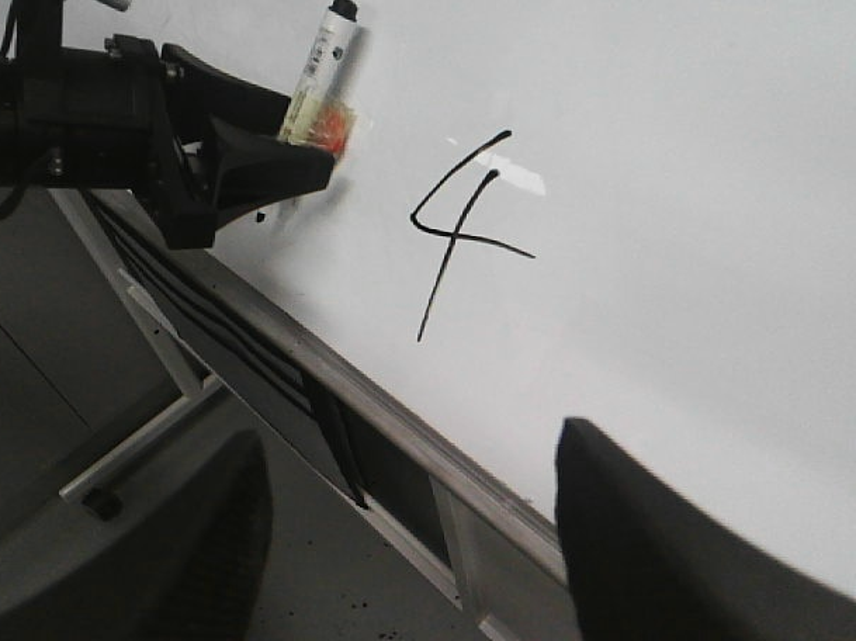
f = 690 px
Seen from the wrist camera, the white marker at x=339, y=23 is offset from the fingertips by 33 mm to the left.
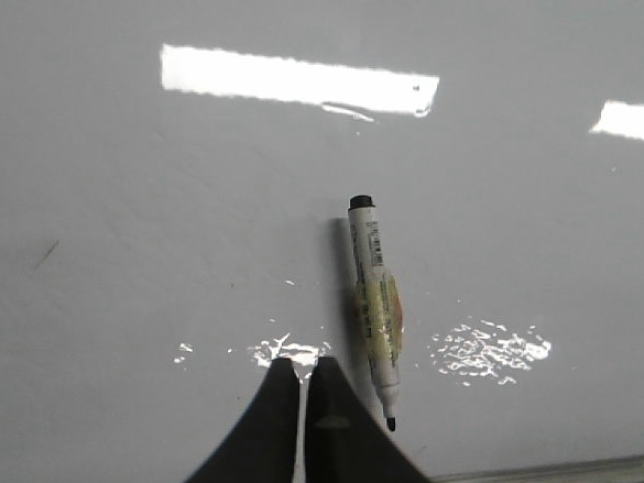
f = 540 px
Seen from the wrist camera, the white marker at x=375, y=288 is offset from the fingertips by 40 mm to the right.
